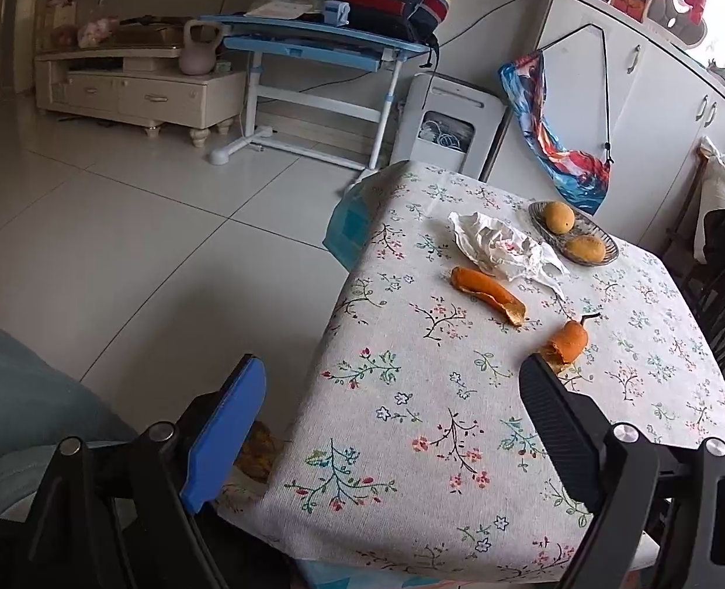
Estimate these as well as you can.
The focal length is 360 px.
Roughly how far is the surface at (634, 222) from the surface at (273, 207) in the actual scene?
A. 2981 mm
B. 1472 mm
B.
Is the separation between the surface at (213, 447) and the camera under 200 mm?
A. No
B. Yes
B.
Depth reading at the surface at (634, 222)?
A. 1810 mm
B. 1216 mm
B.
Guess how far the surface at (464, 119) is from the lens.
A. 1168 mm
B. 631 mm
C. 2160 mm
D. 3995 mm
A.
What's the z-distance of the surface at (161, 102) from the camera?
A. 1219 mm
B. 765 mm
A.
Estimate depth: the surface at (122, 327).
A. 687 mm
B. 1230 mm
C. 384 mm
A.
